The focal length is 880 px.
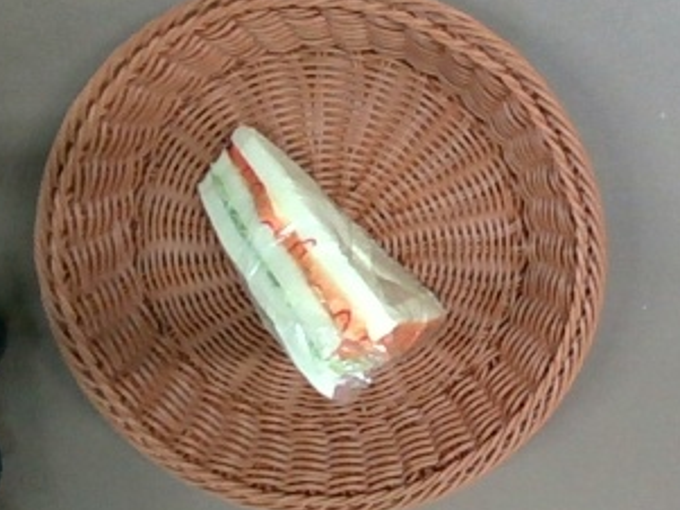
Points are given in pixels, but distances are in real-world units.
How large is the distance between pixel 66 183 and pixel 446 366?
228 millimetres

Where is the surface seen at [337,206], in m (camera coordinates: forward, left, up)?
(0.464, 0.000, 0.026)

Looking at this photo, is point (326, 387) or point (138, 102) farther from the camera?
point (138, 102)

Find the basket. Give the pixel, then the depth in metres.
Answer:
[120, 350], 0.498 metres

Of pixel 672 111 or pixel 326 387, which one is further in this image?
pixel 672 111

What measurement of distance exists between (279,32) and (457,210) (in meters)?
0.134

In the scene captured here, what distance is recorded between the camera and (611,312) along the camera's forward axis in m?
0.506

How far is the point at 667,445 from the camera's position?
1.728ft

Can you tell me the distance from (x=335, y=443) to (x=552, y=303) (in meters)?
0.154

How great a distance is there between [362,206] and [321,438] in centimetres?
14.3

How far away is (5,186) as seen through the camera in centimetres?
51.7

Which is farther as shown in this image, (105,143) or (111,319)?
(111,319)

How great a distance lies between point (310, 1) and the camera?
16.42 inches

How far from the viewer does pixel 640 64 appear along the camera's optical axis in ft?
1.528

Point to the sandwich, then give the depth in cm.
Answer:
(317, 265), 41.0 cm

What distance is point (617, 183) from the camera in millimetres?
485

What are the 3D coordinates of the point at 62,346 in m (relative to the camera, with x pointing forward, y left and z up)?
(0.480, 0.144, -0.048)

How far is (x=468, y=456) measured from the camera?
481 mm

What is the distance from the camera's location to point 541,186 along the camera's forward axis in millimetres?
457
